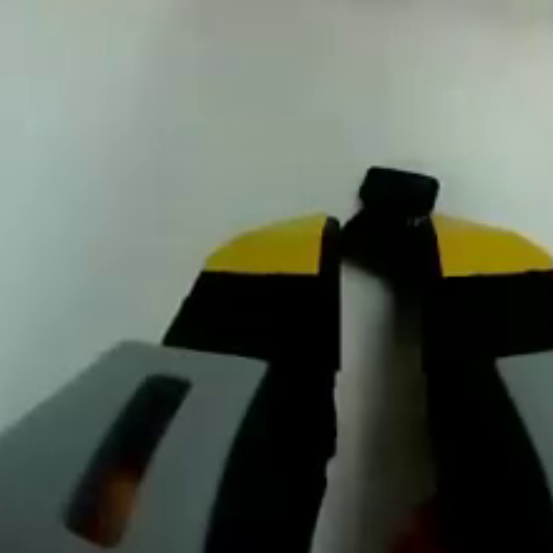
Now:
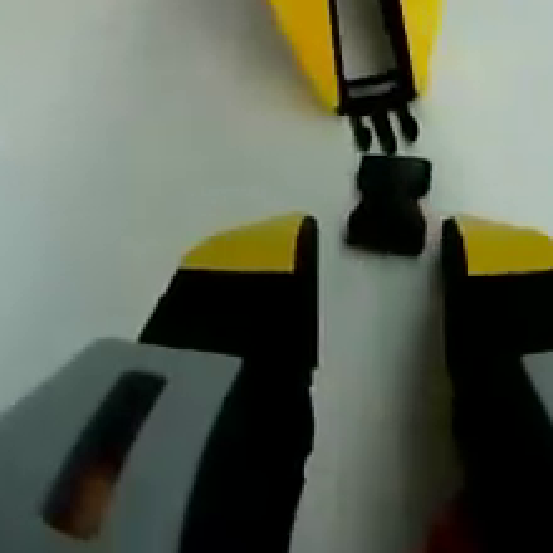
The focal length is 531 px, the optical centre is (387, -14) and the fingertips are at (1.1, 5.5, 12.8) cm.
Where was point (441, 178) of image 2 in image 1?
[461, 193]
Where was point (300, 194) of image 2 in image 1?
[324, 196]
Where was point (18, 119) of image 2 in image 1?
[46, 96]
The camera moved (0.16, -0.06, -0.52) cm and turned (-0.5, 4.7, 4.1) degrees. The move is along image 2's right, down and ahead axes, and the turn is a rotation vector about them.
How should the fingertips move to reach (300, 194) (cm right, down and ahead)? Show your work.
Match in image 1: (324, 196)
Lens distortion: too large to triangulate
Depth ≈ 14.7 cm
Right of the camera ≈ -2.6 cm
Down from the camera ≈ 6.2 cm
Offset = (right, down, depth) - fingertips = (-2.6, 6.2, 14.7) - (1.1, 5.5, 12.8) = (-3.7, 0.7, 1.9) cm
Between the fingers? no
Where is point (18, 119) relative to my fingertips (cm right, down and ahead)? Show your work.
Match in image 1: (46, 96)
Lens distortion: too large to triangulate
Depth ≈ 16.9 cm
Right of the camera ≈ -14.6 cm
Down from the camera ≈ 5.3 cm
Offset = (right, down, depth) - fingertips = (-14.6, 5.3, 16.9) - (1.1, 5.5, 12.8) = (-15.7, -0.2, 4.1) cm
Between the fingers? no
